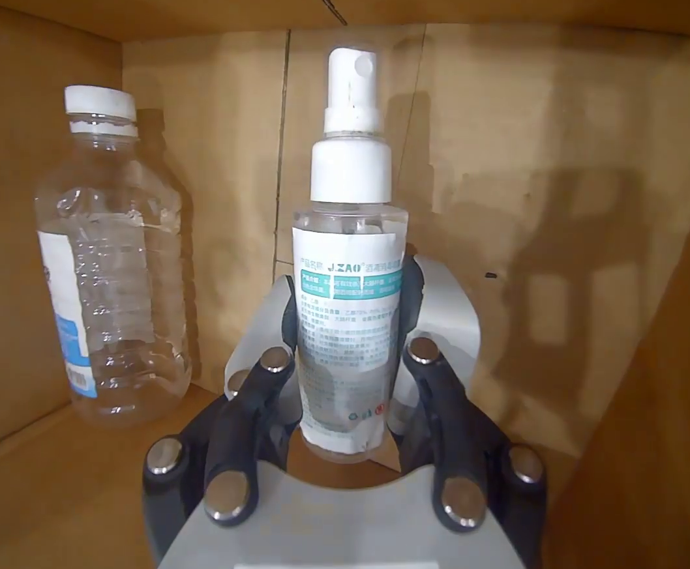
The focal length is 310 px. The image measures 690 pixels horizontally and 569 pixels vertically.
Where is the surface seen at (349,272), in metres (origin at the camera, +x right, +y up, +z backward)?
(0.001, 0.003, -0.090)

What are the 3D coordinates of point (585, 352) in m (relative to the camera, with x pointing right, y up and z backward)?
(0.093, -0.027, -0.115)

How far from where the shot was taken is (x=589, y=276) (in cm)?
10.8

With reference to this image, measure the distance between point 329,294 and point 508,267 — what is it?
0.243 ft

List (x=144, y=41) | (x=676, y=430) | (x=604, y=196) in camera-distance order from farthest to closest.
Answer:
(x=144, y=41)
(x=604, y=196)
(x=676, y=430)

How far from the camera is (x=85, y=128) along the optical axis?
148 mm

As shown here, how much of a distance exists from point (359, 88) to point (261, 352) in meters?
0.078

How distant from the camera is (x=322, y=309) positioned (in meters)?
0.096

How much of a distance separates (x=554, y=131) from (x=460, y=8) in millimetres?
53

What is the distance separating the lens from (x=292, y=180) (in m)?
0.153

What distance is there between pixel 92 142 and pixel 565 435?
0.260 m

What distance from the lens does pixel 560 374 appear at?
12.1 centimetres

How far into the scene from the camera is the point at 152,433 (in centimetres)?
19.0

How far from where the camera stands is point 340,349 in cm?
9.8

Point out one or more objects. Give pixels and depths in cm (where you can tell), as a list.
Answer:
- clear water bottle (111, 291)
- spray bottle (346, 166): 8.7 cm

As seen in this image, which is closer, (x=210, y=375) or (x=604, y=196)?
(x=604, y=196)

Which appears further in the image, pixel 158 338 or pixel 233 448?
pixel 158 338

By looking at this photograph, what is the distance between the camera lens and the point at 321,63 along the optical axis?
134 millimetres
